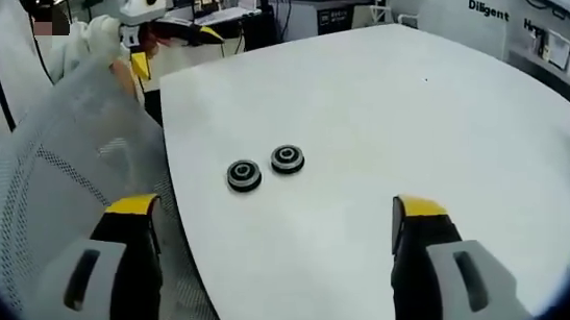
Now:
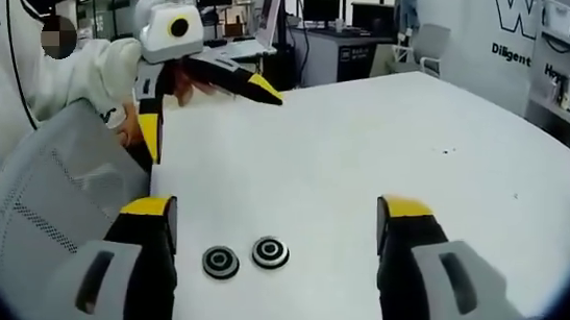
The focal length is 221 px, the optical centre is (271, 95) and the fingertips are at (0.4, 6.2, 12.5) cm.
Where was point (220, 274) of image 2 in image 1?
[244, 184]
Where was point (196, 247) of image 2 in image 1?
[217, 169]
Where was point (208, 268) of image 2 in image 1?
[233, 180]
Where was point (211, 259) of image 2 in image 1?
[235, 170]
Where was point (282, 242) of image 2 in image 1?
[297, 148]
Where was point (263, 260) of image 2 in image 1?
[281, 164]
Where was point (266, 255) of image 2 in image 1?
[284, 159]
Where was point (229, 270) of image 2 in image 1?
[252, 180]
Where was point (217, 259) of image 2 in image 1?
[241, 170]
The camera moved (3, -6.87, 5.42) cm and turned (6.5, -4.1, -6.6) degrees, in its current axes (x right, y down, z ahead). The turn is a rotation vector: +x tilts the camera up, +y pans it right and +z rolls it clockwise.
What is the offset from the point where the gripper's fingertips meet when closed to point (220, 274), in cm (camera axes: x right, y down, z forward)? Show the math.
Match in image 1: (244, 184)
Lens distortion: too large to triangulate
Depth ≈ 17.9 cm
Right of the camera ≈ -5.6 cm
Down from the camera ≈ 19.7 cm
Offset = (right, down, depth) - fingertips = (-5.6, 19.7, 17.9) - (0.4, 6.2, 12.5) = (-6.0, 13.5, 5.4) cm
Would the fingertips close on that exact spot? no
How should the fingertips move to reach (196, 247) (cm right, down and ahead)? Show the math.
Match in image 1: (217, 169)
Lens distortion: too large to triangulate
Depth ≈ 22.4 cm
Right of the camera ≈ -9.7 cm
Down from the camera ≈ 19.7 cm
Offset = (right, down, depth) - fingertips = (-9.7, 19.7, 22.4) - (0.4, 6.2, 12.5) = (-10.1, 13.5, 9.9) cm
Would the fingertips close on that exact spot? no
